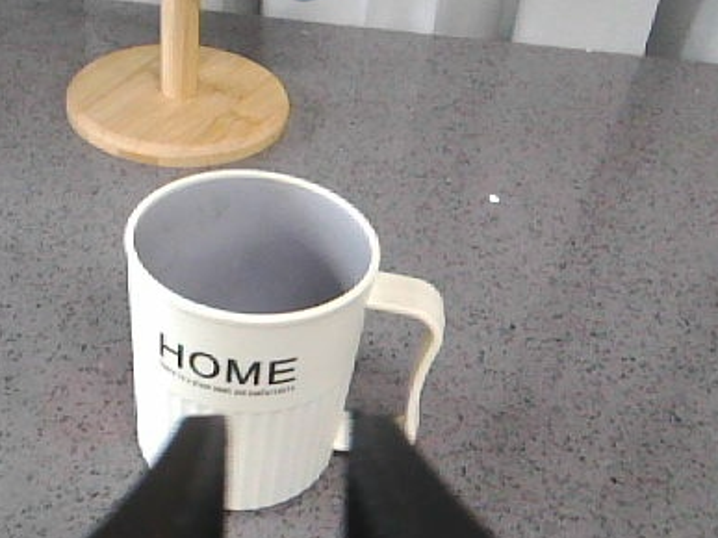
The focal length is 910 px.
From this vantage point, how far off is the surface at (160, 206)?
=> ~0.309 metres
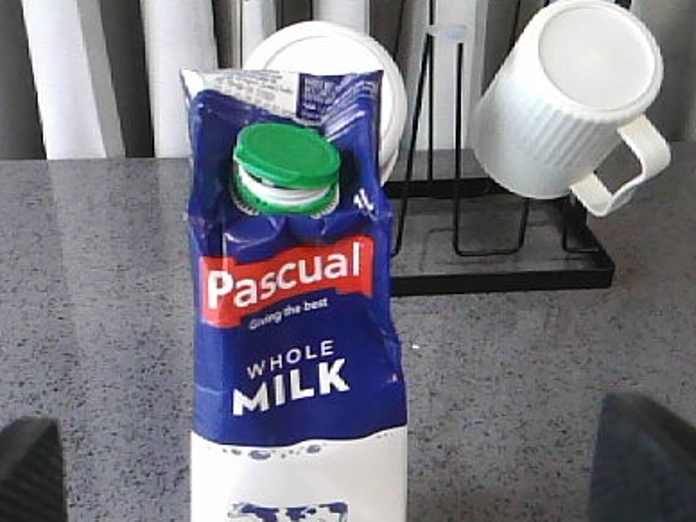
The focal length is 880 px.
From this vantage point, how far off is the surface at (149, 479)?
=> ~0.398 metres
